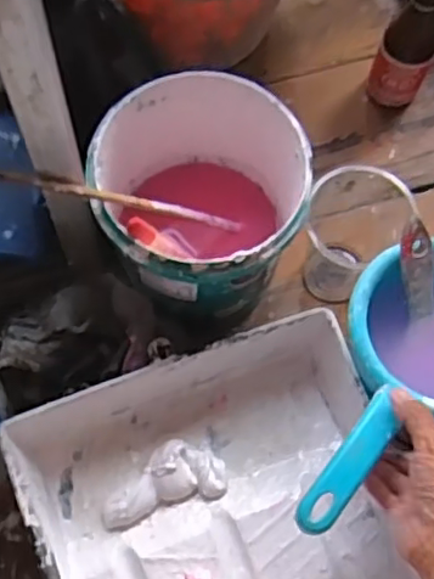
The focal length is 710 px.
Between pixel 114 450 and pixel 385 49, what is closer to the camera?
pixel 114 450

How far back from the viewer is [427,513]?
44.3 centimetres

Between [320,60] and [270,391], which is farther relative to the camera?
[320,60]

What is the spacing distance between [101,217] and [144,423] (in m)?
0.196

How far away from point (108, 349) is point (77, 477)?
0.380 ft

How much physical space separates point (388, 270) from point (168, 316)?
0.186 m

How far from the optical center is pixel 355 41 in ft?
2.671

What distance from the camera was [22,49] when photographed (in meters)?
0.385

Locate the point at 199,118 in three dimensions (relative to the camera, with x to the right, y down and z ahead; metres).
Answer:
(-0.015, -0.143, 0.632)

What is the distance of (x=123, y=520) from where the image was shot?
1.901 ft

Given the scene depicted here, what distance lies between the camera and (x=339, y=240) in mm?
717

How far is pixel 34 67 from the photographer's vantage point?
0.403 metres

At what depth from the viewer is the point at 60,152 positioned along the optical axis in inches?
18.71

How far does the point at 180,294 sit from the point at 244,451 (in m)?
0.155

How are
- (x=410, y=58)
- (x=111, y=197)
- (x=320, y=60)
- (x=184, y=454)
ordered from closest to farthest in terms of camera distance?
1. (x=111, y=197)
2. (x=184, y=454)
3. (x=410, y=58)
4. (x=320, y=60)

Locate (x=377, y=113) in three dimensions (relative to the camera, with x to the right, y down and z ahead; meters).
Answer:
(0.166, -0.179, 0.776)

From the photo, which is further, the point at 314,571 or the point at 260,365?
the point at 260,365

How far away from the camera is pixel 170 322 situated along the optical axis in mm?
616

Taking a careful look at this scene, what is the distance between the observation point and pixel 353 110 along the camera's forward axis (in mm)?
776

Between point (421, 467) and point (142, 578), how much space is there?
25.1 centimetres

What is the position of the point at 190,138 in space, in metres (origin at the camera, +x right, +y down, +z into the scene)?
(-0.024, -0.130, 0.648)

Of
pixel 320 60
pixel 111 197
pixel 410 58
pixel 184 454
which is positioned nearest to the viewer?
pixel 111 197

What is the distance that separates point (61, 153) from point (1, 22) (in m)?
0.117
